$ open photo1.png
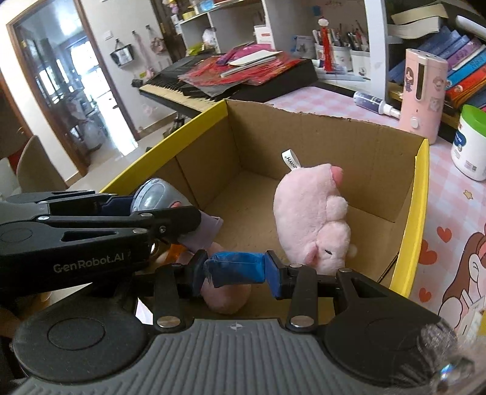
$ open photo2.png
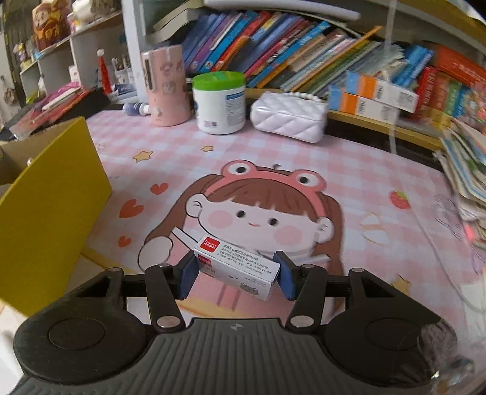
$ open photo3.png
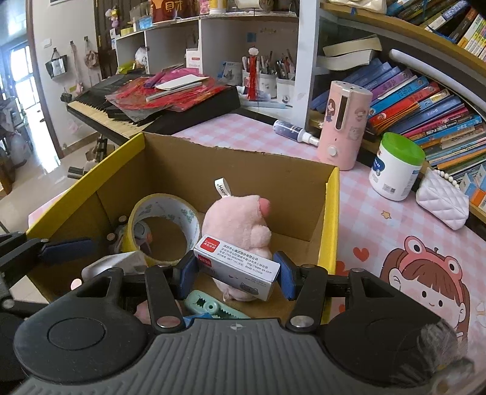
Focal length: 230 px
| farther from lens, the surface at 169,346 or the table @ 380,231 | the table @ 380,231 |
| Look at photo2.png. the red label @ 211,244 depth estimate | 0.131 meters |
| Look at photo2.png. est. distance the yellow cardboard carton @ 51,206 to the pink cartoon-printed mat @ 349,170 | 0.380 meters |
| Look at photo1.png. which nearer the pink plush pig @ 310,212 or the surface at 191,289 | the surface at 191,289 |
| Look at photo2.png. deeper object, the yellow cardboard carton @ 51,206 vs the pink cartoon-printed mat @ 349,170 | the pink cartoon-printed mat |
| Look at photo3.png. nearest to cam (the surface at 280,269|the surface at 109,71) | the surface at 280,269 |
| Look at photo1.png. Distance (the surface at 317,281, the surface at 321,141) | 0.173 meters |
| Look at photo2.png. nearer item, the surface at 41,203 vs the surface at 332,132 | the surface at 41,203 |
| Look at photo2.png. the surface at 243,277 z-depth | 0.120 meters |
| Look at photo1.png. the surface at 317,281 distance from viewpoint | 0.085 meters |
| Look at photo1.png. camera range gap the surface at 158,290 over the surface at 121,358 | 0.033 meters |
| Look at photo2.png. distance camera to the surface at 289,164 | 0.318 meters |
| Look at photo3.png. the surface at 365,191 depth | 0.365 meters |
